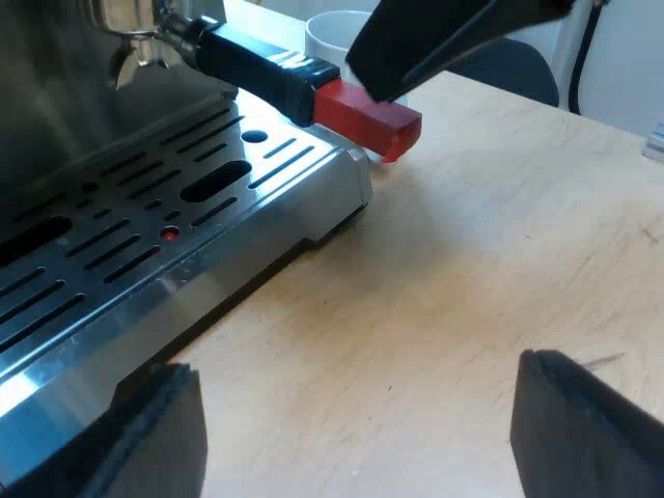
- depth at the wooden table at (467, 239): 46cm
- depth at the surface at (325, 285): 42cm
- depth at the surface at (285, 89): 28cm
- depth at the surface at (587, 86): 140cm
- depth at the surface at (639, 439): 8cm
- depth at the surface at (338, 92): 28cm
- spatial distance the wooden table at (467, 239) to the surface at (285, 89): 22cm
